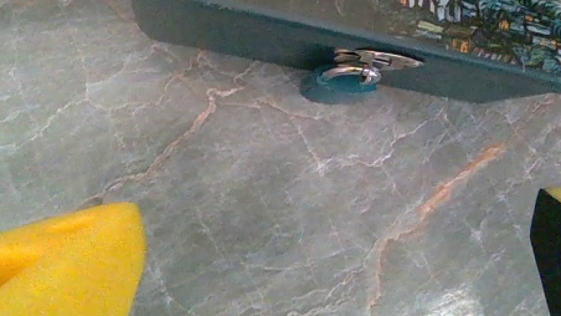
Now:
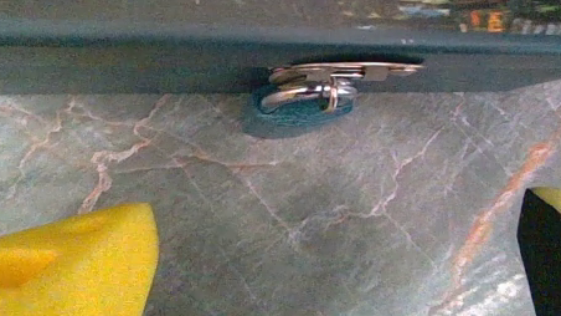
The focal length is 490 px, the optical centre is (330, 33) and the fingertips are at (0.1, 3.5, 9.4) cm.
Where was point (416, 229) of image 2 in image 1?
[400, 181]
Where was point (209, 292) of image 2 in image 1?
[263, 189]
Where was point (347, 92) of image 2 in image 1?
[376, 75]
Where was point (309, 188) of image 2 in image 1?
[336, 139]
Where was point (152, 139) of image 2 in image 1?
[243, 87]
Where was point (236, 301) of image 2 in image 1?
[279, 198]
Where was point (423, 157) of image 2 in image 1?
[413, 135]
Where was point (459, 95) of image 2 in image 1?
[445, 99]
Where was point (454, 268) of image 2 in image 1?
[421, 212]
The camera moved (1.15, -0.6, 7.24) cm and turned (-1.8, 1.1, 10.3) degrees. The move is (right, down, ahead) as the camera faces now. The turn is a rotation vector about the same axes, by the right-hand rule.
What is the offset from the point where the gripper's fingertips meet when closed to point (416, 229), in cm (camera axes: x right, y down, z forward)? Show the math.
Same point in image 1: (400, 181)
Lens distortion: small
With the camera's turn undone = (400, 181) rotated by (1.8, -1.1, -10.3) degrees = (414, 150)
Shift in y = 150 - 229 = -79 px
Pixels from centre = 150 - 33 = 117 px
Depth = (focal length × move down - pixels from centre × move ahead) / shift = (490 × (-0.6) - 117 × 7.24) / (-79) = (-294 - 847.08) / (-79) = -1141.08 / (-79) = 14.4 cm
Right of the camera = (x - centre x) × depth / focal length = (416 - 330) × 14.4 / 490 = 2.5 cm
Down from the camera = (y - centre y) × depth / focal length = (229 - 33) × 14.4 / 490 = 5.8 cm
Offset = (right, down, depth) - fingertips = (2.5, 5.8, 14.4) - (0.1, 3.5, 9.4) = (2.4, 2.3, 5.0) cm
Between the fingers? no
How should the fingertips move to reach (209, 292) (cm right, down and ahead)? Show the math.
Same point in image 1: (263, 189)
Lens distortion: small
With the camera's turn undone = (263, 189) rotated by (1.8, -1.1, -10.3) degrees = (282, 183)
Shift in y = 183 - 292 = -109 px
Pixels from centre = 183 - 33 = 150 px
Depth = (focal length × move down - pixels from centre × move ahead) / shift = (490 × (-0.6) - 150 × 7.24) / (-109) = (-294 - 1086) / (-109) = -1380 / (-109) = 12.7 cm
Right of the camera = (x - centre x) × depth / focal length = (209 - 330) × 12.7 / 490 = -3.1 cm
Down from the camera = (y - centre y) × depth / focal length = (292 - 33) × 12.7 / 490 = 6.7 cm
Offset = (right, down, depth) - fingertips = (-3.1, 6.7, 12.7) - (0.1, 3.5, 9.4) = (-3.2, 3.2, 3.3) cm
Between the fingers? no
